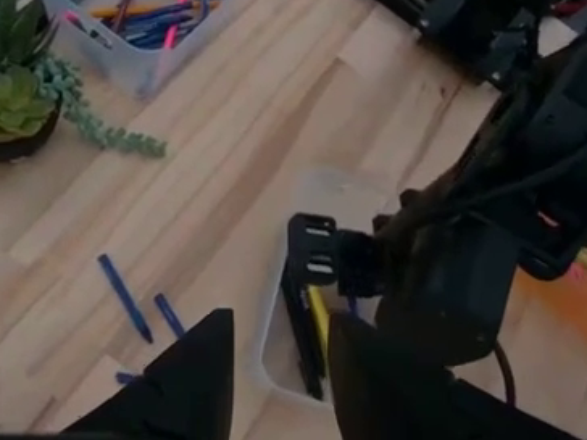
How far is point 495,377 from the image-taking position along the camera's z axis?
0.54m

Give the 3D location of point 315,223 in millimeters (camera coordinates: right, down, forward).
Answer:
(16, 3, 417)

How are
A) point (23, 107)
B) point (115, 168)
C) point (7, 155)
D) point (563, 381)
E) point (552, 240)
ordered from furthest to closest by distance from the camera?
point (563, 381), point (115, 168), point (7, 155), point (23, 107), point (552, 240)

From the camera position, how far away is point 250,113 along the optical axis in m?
0.56

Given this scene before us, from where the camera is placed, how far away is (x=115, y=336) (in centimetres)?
42.5

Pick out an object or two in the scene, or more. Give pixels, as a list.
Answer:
- clear bin (274, 340)

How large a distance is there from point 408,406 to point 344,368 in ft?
0.08

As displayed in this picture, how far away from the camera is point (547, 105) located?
0.28 meters

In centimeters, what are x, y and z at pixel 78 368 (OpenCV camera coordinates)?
(-17.6, 12.1, 40.4)

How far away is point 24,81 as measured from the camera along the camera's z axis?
0.40 m

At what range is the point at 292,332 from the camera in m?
0.48

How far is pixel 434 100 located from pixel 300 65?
17.1 centimetres

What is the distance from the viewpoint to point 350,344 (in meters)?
0.09

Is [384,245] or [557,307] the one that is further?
[557,307]

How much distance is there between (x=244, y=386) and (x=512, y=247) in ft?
0.83

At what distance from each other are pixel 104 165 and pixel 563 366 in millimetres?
514

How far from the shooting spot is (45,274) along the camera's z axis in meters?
0.42

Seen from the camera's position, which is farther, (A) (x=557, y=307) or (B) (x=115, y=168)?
(A) (x=557, y=307)
